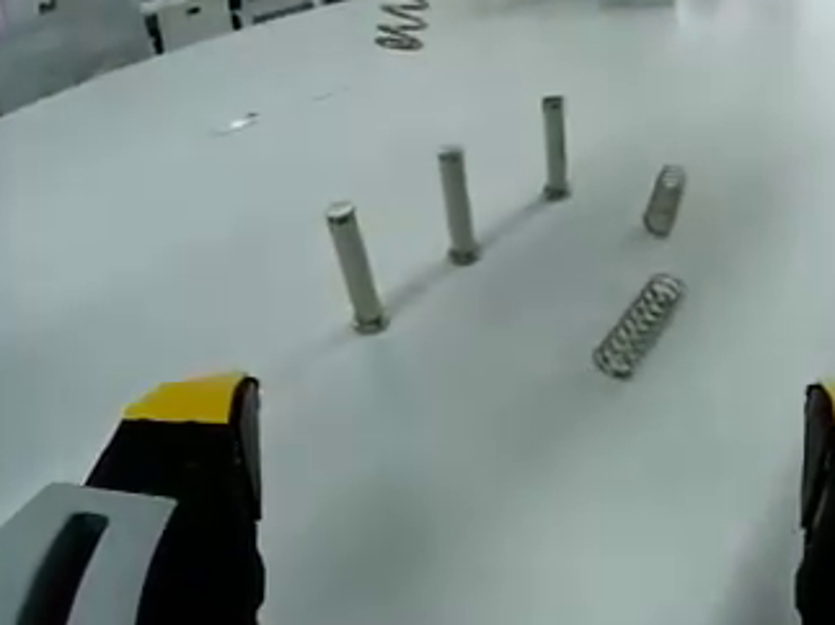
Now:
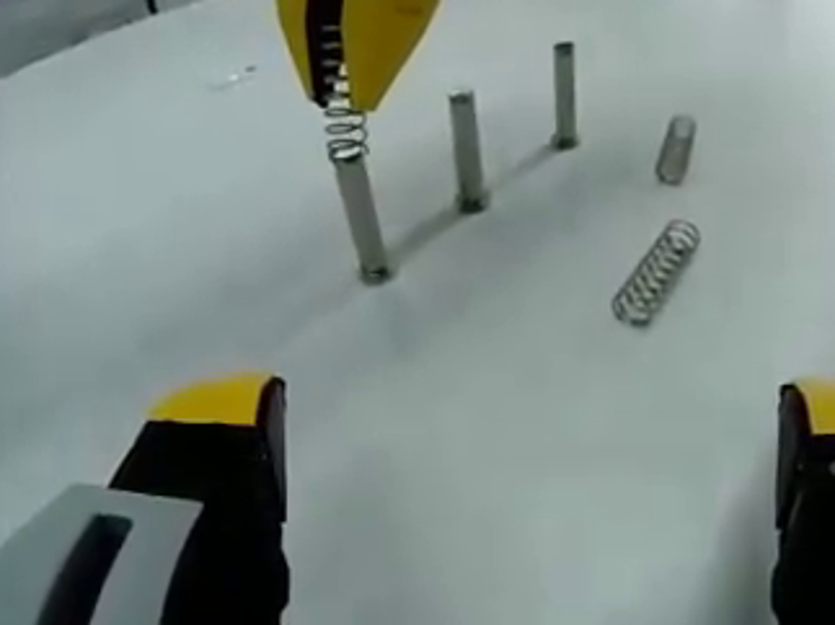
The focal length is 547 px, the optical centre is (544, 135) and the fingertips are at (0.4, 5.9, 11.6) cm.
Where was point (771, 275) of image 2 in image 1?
[756, 323]
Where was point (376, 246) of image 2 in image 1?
[370, 297]
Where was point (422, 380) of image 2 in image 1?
[411, 426]
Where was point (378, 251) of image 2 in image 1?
[372, 302]
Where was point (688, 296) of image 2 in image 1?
[672, 346]
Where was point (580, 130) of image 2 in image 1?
[571, 179]
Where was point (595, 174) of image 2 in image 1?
[586, 223]
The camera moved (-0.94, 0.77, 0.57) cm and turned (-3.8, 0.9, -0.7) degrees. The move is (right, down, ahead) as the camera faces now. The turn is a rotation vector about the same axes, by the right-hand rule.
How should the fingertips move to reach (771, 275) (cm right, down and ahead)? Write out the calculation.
In image 1: (756, 323)
Lens distortion: noticeable, but triangulation still works here
With the camera's turn undone = (756, 323) rotated by (3.8, -0.9, 0.7) degrees = (740, 285)
Parallax in x = 740 - 771 = -31 px
Pixels from centre = 740 - 544 = 196 px
Depth = (focal length · move right - pixels from centre · move ahead) / parallax = (547 · (-0.94) - 196 · 0.57) / (-31) = (-514.18 - 111.72) / (-31) = -625.9 / (-31) = 20.2 cm
Right of the camera ≈ 9.2 cm
Down from the camera ≈ 5.7 cm
Offset = (right, down, depth) - fingertips = (9.2, 5.7, 20.2) - (0.4, 5.9, 11.6) = (8.8, -0.2, 8.6) cm
Between the fingers? no
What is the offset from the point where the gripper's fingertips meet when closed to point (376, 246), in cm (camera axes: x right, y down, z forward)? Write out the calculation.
In image 1: (370, 297)
Lens distortion: too large to triangulate
Estimated depth ≈ 20.6 cm
Right of the camera ≈ -6.6 cm
Down from the camera ≈ 4.4 cm
Offset = (right, down, depth) - fingertips = (-6.6, 4.4, 20.6) - (0.4, 5.9, 11.6) = (-7.0, -1.5, 9.0) cm
Between the fingers? no
